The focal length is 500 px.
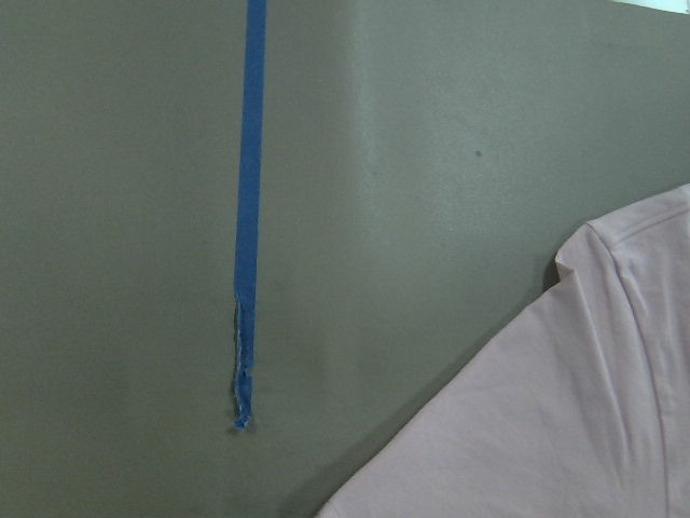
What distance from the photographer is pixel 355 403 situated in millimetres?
227

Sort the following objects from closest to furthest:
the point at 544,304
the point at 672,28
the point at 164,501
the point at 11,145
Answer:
1. the point at 164,501
2. the point at 11,145
3. the point at 544,304
4. the point at 672,28

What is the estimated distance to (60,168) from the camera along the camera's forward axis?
227mm

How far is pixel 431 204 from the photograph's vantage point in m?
0.259

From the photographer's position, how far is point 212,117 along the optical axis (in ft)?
0.810

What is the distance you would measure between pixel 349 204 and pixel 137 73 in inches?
4.79

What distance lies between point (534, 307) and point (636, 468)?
0.091 metres

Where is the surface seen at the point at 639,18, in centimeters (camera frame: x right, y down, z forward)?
(18.9, -15.6, 31.9)

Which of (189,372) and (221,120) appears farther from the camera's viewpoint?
(221,120)

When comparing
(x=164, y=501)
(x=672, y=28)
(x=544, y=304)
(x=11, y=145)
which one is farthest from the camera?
(x=672, y=28)

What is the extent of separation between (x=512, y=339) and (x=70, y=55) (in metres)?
0.256

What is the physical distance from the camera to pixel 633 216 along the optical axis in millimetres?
282

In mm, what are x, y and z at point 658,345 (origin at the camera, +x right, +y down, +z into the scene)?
(165, 44, 264)

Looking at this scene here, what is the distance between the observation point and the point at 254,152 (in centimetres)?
24.7

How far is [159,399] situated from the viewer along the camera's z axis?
211 millimetres

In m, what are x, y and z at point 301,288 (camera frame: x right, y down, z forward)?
(-0.021, 0.013, 0.235)

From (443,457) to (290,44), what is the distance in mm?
219

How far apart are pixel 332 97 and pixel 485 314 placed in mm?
136

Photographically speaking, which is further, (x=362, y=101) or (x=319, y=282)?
(x=362, y=101)

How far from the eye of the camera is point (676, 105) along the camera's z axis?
308mm

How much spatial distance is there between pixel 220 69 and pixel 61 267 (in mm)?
122

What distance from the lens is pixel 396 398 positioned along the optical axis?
0.232 metres
